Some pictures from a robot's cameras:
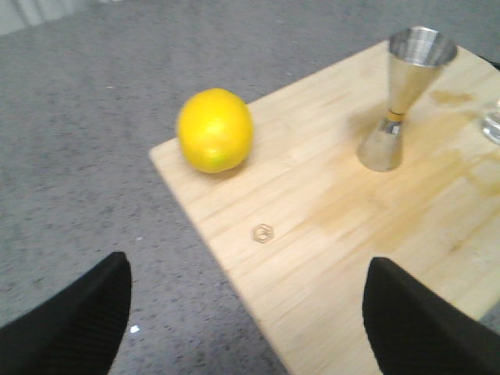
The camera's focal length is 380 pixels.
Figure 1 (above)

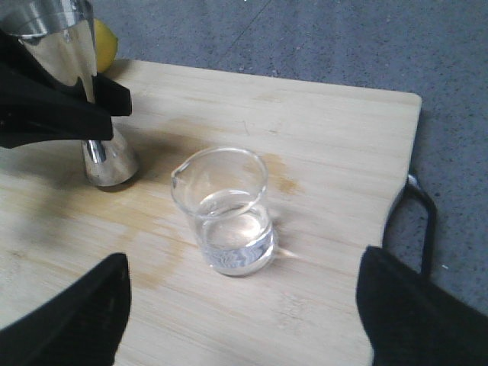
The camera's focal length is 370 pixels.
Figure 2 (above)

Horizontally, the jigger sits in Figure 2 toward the left.
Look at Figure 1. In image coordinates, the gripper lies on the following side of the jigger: left.
